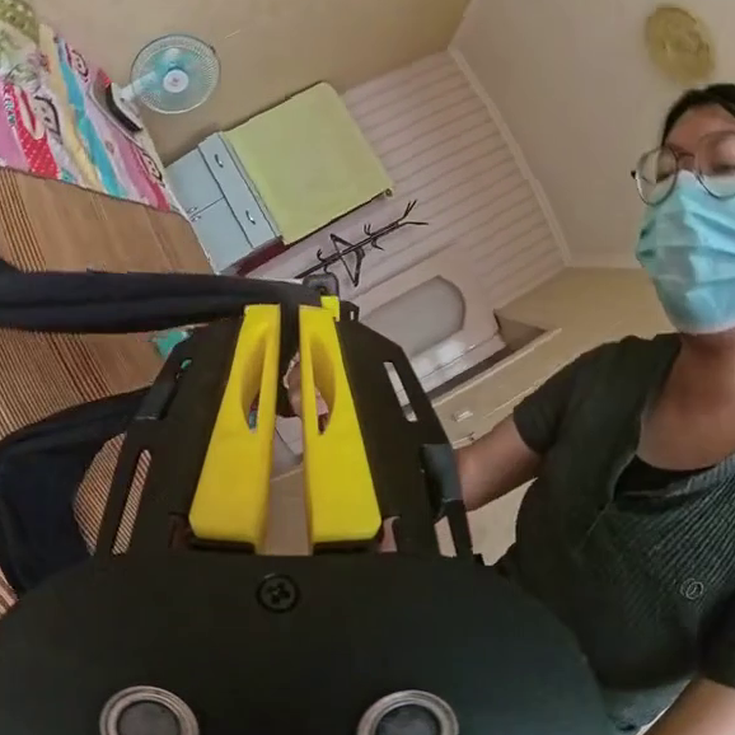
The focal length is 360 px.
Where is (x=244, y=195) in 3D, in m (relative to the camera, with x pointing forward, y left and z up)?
(1.852, 0.702, 1.009)

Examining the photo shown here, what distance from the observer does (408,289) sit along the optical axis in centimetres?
258.5

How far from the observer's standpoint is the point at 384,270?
2.51 m

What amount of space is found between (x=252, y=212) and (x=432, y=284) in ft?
4.58

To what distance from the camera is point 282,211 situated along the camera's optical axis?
2003 mm

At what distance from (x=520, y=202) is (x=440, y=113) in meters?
0.92

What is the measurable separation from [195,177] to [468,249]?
6.507ft

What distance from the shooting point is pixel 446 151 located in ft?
7.65

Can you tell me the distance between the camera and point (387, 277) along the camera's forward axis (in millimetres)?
2531

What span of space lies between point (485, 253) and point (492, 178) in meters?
0.58

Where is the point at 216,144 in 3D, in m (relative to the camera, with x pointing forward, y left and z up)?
(1.729, 0.867, 1.328)

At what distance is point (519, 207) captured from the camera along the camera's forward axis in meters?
2.54

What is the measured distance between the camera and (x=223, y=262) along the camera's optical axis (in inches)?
76.70

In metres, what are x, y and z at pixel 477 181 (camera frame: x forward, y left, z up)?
(2.431, -0.882, 1.354)

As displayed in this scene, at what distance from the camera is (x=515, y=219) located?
2.56 metres

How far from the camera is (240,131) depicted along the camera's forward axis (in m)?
1.80

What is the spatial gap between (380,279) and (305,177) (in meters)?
0.90

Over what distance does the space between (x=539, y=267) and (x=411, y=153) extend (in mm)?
1364
